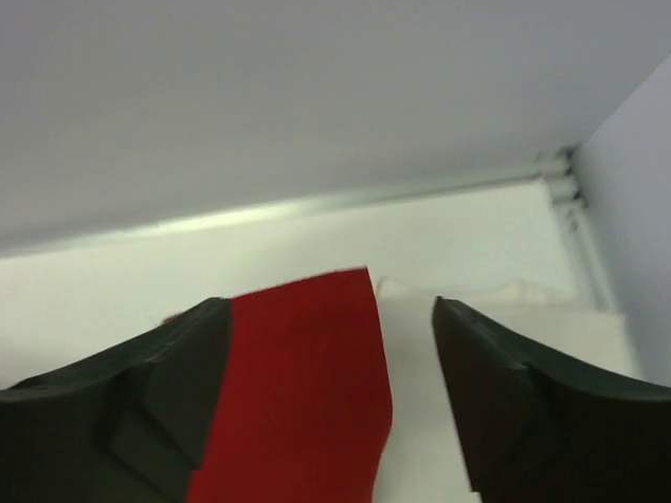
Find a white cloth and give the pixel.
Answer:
(526,325)

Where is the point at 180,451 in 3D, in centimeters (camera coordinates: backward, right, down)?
(-10.5, -3.9, 5.1)

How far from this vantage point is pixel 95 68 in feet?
0.839

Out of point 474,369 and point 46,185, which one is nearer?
point 474,369

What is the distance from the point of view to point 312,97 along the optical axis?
31.7 cm

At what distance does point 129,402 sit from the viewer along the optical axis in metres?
0.080

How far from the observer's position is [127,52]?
248 millimetres

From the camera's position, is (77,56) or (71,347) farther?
(71,347)

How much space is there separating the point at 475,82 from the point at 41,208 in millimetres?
421

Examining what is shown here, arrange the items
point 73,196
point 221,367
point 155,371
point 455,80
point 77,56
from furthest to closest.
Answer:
point 73,196 > point 455,80 > point 77,56 > point 221,367 > point 155,371

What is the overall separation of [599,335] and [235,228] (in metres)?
0.369

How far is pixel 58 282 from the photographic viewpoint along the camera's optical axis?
1.432ft

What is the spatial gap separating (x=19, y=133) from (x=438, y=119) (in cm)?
33.4

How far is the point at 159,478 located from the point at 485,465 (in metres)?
0.080

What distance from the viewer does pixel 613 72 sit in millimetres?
349

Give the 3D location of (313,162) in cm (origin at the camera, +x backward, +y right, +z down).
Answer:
(-40.8, -2.1, -8.7)

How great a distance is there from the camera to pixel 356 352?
38.1 cm

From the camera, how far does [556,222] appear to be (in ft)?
1.452
